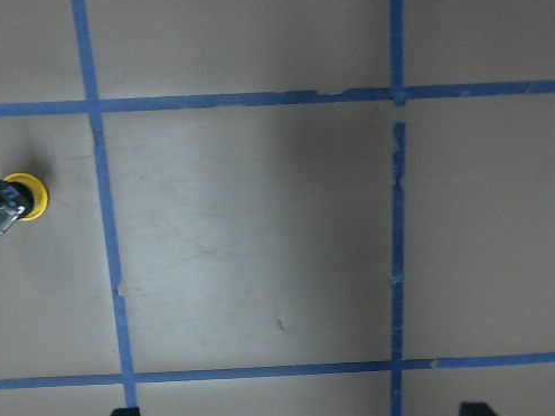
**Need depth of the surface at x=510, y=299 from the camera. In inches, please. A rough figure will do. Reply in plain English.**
Looking through the camera, the surface at x=510, y=299 is about 18 in away.

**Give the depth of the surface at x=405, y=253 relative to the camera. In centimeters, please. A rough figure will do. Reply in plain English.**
The camera sees the surface at x=405, y=253 at a depth of 45 cm.

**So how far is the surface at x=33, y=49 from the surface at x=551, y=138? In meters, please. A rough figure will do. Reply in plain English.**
The distance separating the surface at x=33, y=49 and the surface at x=551, y=138 is roughly 0.42 m.

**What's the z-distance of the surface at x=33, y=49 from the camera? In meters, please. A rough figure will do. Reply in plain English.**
The surface at x=33, y=49 sits 0.39 m from the camera.

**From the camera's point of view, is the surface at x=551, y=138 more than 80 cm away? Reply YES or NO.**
NO

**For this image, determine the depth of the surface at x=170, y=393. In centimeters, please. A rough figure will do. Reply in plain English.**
The camera is separated from the surface at x=170, y=393 by 46 cm.

